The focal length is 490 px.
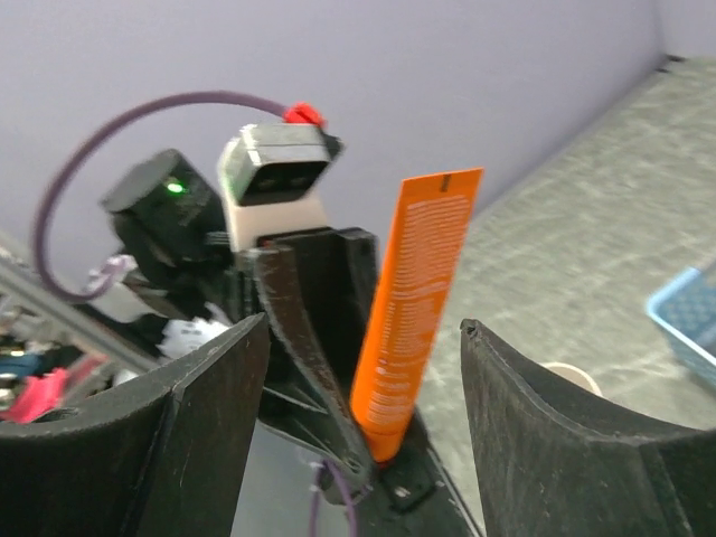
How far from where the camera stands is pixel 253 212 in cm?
26.2

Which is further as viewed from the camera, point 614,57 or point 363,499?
point 614,57

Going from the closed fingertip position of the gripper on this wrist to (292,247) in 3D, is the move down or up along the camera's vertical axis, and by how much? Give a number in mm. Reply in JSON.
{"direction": "up", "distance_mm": 29}

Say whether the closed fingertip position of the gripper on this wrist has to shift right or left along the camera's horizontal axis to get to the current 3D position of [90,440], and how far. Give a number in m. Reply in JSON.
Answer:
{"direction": "left", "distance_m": 0.034}

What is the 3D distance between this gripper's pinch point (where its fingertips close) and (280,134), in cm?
12.8

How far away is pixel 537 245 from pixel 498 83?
0.274 meters

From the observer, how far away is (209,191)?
0.310 m

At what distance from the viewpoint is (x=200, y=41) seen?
0.623 meters

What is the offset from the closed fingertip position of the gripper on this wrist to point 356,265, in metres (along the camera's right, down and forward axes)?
(-0.002, -0.020, 0.122)

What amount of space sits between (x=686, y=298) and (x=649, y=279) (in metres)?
0.111

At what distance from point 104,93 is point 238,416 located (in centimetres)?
63.4

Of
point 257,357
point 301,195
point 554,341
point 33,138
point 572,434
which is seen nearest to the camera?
point 572,434

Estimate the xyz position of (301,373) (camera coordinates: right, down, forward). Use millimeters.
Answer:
(-29, 54, 254)

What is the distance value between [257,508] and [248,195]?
571mm

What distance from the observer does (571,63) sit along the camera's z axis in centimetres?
78.7

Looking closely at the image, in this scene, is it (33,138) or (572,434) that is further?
(33,138)

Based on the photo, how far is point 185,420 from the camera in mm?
88

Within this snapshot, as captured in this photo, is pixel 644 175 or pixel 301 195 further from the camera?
pixel 644 175

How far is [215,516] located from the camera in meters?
0.104

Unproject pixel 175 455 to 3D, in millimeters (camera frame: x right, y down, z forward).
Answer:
(-31, 32, 84)

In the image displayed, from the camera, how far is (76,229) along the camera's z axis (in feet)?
2.275

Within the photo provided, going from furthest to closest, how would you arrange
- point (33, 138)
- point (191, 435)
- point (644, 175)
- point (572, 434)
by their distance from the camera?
point (644, 175)
point (33, 138)
point (191, 435)
point (572, 434)

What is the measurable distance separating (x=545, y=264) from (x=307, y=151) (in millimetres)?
517

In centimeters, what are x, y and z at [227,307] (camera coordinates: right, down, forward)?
(-8.2, 2.4, 31.2)

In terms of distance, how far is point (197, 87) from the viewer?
0.648 meters

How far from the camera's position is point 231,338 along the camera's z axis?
4.81 inches

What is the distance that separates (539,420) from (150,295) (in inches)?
13.70
